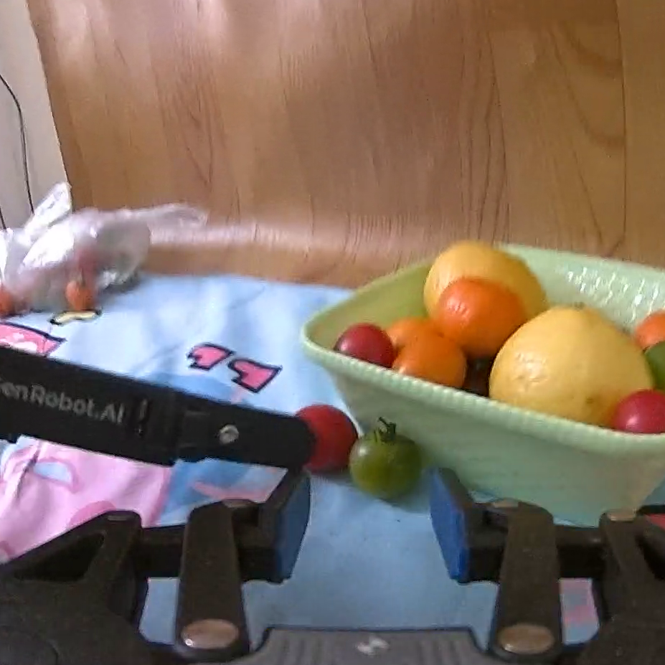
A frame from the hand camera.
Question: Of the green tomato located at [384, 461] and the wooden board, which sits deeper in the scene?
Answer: the wooden board

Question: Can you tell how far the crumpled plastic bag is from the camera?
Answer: 17.4 in

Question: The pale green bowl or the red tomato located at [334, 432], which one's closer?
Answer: the pale green bowl

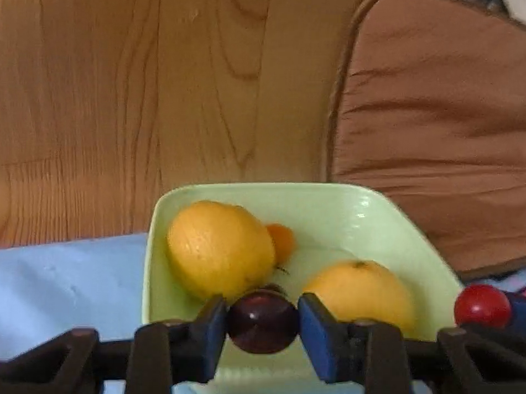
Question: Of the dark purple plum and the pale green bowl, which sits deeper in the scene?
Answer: the pale green bowl

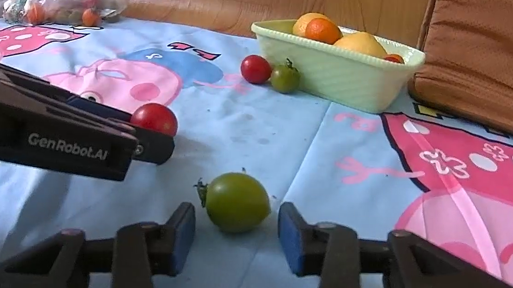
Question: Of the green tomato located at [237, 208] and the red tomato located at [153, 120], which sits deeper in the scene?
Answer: the red tomato

